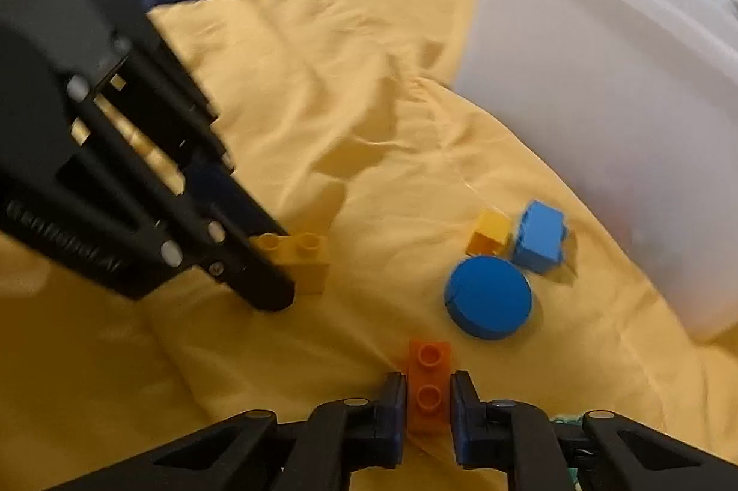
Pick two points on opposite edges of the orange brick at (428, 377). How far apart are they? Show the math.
True size: about 2.7 cm
Endpoints: (428, 342), (428, 434)
Size in pixels = 434 - 342 = 92 px
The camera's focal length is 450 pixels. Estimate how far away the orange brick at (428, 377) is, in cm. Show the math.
Distance from the camera = focal length * true size / size in pixels = 450 * 2.7 / 92 = 13.2 cm
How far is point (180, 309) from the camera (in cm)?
14.0
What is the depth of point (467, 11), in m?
0.332
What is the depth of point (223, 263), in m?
0.123
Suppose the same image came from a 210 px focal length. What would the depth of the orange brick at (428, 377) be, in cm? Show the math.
Distance from the camera = focal length * true size / size in pixels = 210 * 2.7 / 92 = 6.2 cm
